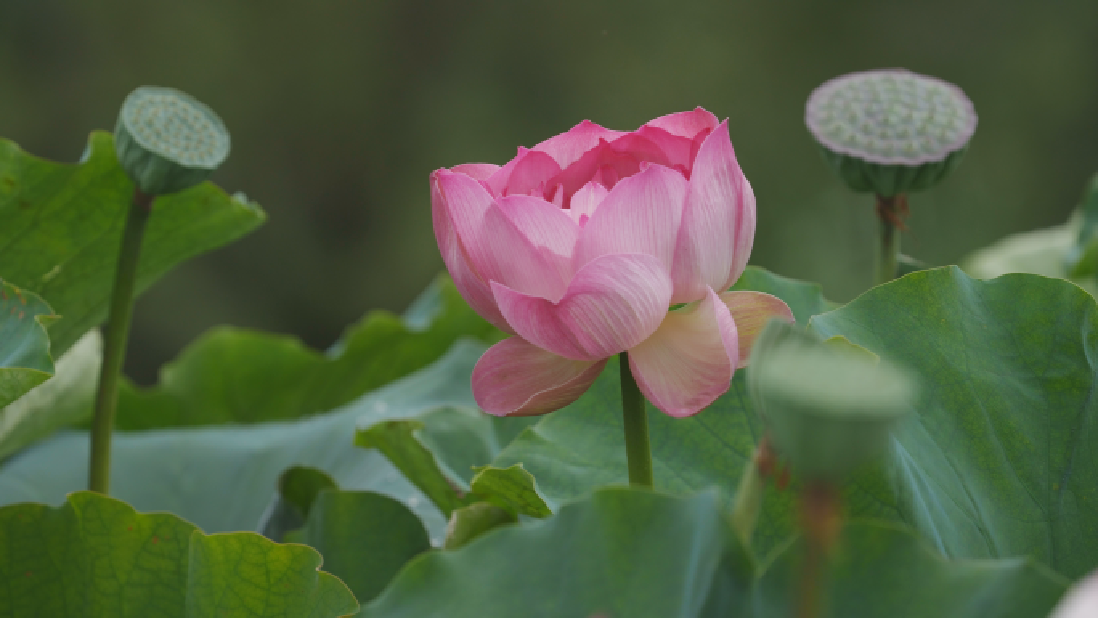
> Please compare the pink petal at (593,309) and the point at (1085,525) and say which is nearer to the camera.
The pink petal at (593,309).
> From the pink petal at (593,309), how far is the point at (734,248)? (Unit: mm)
100 millimeters.
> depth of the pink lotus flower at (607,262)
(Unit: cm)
81.7 centimeters.
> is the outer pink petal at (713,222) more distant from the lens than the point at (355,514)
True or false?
False.
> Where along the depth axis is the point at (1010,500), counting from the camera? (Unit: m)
0.971 meters.
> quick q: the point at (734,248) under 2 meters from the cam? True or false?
True.
